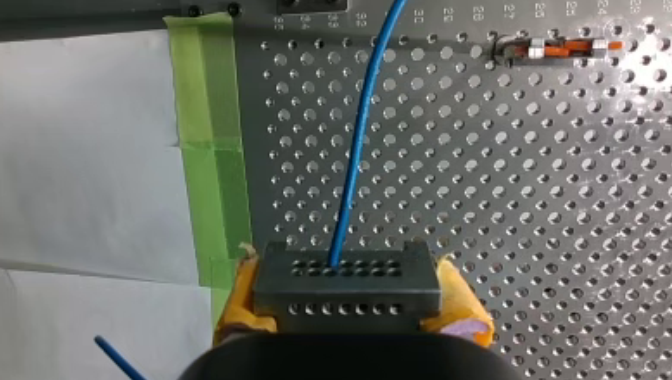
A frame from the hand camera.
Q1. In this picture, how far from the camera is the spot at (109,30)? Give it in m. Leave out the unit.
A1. 0.403

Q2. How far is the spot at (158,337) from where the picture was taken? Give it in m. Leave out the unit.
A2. 0.465

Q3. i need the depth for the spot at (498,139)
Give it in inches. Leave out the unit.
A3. 15.0

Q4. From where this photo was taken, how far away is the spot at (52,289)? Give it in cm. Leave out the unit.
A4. 47.0

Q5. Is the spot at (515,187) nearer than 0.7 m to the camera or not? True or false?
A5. True.

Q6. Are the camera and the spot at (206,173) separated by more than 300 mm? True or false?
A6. True.

